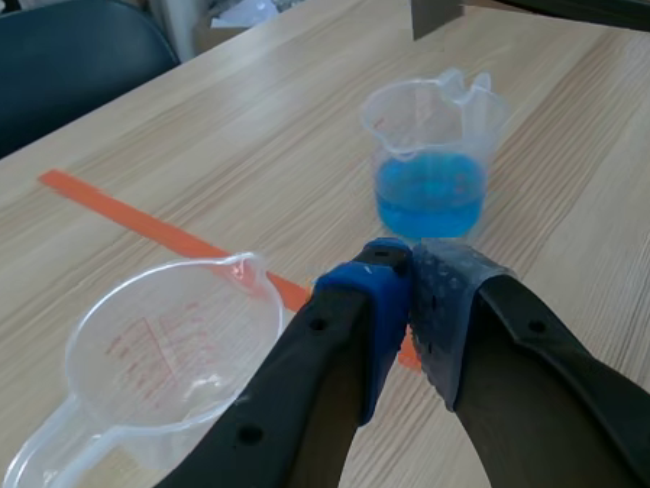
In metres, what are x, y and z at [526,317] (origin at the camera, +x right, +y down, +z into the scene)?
(0.028, 0.010, 0.079)

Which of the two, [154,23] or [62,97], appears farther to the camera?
[154,23]

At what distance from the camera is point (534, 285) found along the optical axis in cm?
36.1

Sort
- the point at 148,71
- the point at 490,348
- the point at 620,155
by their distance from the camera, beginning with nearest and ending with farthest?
the point at 490,348 < the point at 620,155 < the point at 148,71

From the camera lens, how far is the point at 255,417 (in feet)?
0.20

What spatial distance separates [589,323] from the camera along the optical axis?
334mm

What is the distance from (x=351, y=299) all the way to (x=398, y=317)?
0.02m

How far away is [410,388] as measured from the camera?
31.2cm

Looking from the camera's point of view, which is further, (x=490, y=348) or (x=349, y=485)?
(x=349, y=485)

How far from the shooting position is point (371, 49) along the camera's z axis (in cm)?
67.4

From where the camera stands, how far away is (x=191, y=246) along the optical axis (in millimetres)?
428

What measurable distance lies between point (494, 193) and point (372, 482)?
254 millimetres

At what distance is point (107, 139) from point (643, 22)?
61.9cm

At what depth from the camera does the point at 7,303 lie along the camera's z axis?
1.317ft

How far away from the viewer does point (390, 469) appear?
0.910 feet

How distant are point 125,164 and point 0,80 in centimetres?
23.3

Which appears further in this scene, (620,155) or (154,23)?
(154,23)

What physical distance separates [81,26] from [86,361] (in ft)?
1.82

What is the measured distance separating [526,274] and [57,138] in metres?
0.46

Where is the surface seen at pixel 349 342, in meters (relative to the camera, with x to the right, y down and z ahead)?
(0.003, 0.014, 0.079)

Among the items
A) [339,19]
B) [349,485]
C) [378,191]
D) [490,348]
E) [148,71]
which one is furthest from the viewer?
[339,19]

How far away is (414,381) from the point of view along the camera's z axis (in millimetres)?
316

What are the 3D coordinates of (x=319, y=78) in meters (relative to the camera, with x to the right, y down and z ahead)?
(-0.006, -0.178, 0.625)
